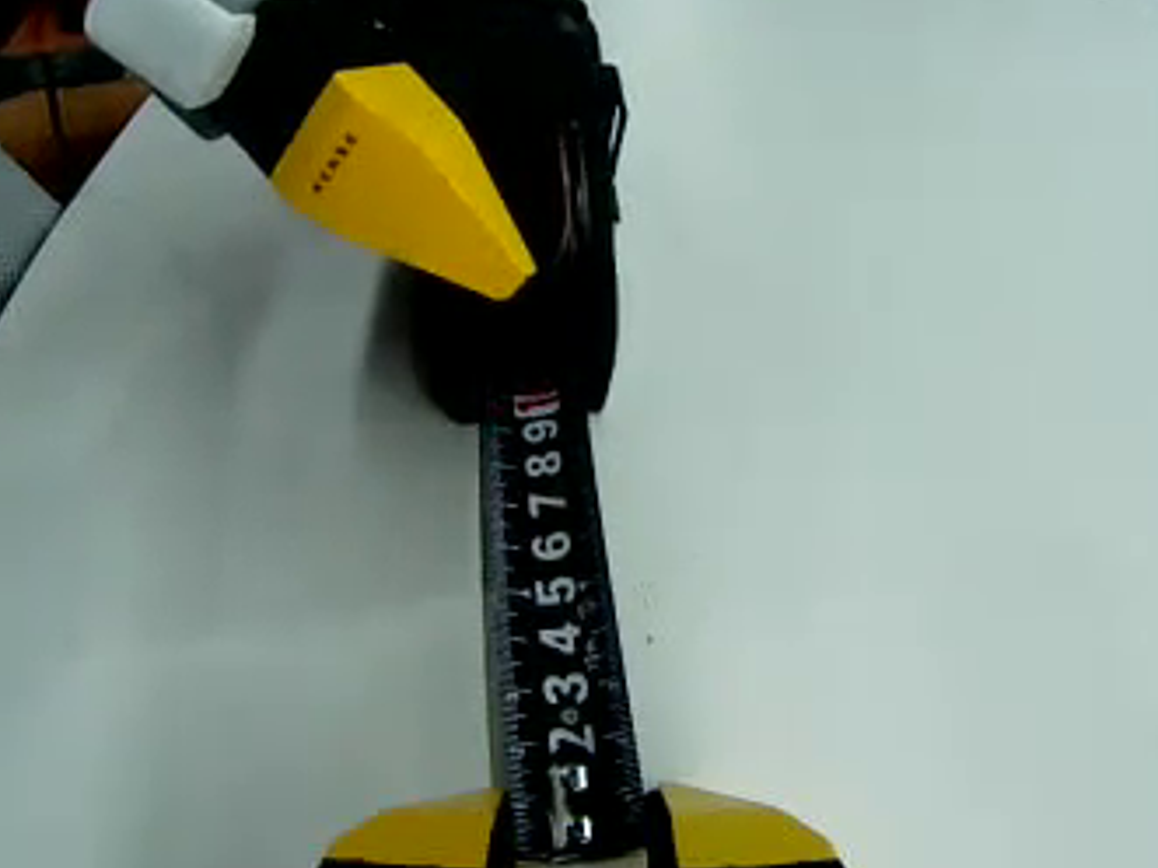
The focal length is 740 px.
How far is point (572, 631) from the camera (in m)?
0.130
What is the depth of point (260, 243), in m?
0.232
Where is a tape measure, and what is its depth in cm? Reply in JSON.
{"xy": [568, 757], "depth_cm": 11.6}
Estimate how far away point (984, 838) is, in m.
0.113
